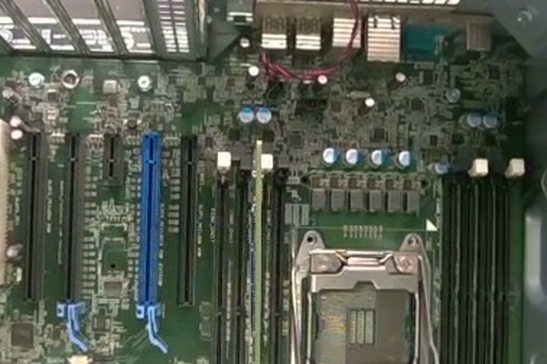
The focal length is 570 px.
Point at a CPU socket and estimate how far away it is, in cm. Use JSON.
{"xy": [362, 348], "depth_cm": 31.0}
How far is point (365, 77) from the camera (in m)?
0.315
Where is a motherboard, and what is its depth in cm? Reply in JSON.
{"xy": [195, 250], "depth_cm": 30.9}
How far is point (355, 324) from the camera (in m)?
0.310
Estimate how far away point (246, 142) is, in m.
0.312
